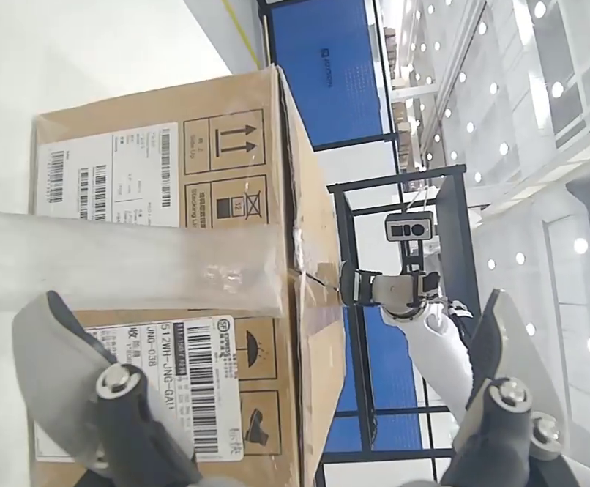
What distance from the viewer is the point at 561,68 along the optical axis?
13.903ft

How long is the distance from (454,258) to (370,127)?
99.49 inches

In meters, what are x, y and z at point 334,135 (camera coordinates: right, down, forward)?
(0.371, -1.007, 3.382)

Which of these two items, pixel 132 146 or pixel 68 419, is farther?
pixel 132 146

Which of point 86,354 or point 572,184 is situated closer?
point 86,354

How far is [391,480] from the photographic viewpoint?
9.594 ft

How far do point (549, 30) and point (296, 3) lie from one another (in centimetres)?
323.1

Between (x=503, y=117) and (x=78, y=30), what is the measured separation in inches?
245.59

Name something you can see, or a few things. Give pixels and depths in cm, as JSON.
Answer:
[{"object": "box", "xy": [116, 169], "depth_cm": 21.6}]

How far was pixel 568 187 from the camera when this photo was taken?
15.795 feet

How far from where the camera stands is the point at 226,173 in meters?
0.200

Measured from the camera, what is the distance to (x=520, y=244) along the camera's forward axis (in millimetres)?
5514

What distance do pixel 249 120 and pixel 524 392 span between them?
0.183 meters

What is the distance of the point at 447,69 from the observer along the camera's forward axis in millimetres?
5155

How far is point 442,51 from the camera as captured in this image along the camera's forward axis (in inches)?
201.42

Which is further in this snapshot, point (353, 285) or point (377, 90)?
point (377, 90)

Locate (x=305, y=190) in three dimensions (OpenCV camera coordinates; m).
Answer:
(0.007, -0.033, 0.225)

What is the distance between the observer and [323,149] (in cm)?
339.7
